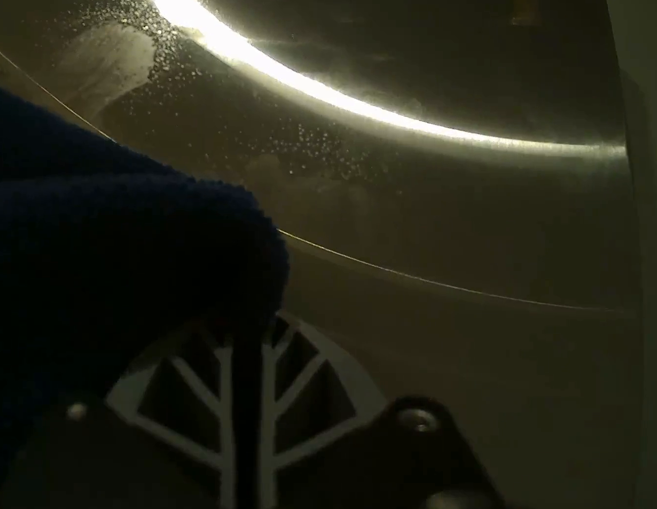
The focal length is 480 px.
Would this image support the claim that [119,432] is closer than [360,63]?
Yes

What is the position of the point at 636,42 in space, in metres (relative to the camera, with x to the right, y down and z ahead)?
(0.196, -0.127, 0.283)

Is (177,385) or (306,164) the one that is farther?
(306,164)

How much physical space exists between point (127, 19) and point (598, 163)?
0.180 metres

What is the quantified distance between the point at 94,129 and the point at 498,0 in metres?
0.173

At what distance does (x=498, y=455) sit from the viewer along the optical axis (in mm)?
114

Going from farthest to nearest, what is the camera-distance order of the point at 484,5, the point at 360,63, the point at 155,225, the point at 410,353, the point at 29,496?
the point at 484,5 > the point at 360,63 > the point at 410,353 > the point at 155,225 > the point at 29,496

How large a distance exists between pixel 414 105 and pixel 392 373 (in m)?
0.090

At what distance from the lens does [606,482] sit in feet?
0.371

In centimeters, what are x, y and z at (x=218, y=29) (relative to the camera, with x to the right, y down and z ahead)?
(-4.1, -8.6, 17.0)

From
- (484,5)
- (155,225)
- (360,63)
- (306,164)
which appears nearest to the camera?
(155,225)

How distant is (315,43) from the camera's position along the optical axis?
0.171 metres

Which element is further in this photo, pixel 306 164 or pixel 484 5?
pixel 484 5

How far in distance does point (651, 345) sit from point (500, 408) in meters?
0.117

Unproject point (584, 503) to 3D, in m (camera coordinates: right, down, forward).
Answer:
(0.059, 0.057, 0.110)

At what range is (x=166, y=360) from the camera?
0.292 feet

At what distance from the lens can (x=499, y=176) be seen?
151mm

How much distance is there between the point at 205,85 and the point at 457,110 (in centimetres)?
8.7

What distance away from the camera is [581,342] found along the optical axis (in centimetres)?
12.9

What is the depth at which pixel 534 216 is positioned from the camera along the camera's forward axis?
0.145 metres

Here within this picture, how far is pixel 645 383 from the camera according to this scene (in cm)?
18.7

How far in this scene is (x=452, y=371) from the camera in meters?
0.121

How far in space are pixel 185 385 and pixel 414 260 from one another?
7.2 cm
